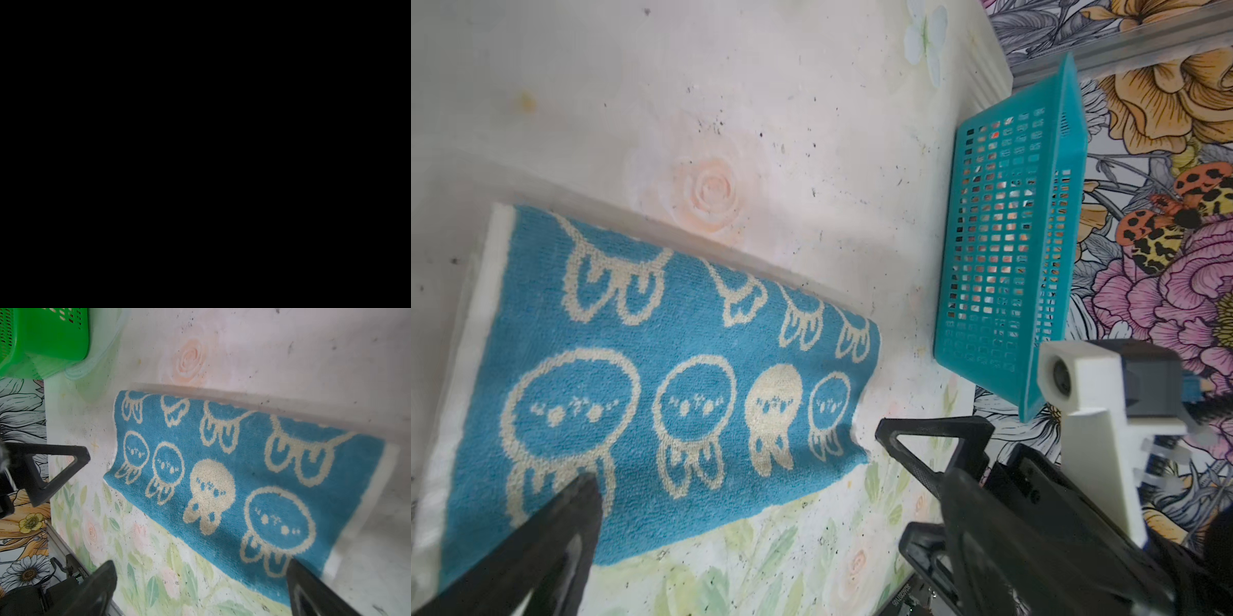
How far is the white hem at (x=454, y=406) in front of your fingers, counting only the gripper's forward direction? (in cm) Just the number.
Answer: 2.4
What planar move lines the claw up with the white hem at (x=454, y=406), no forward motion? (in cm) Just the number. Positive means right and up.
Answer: (-10.1, +0.9)
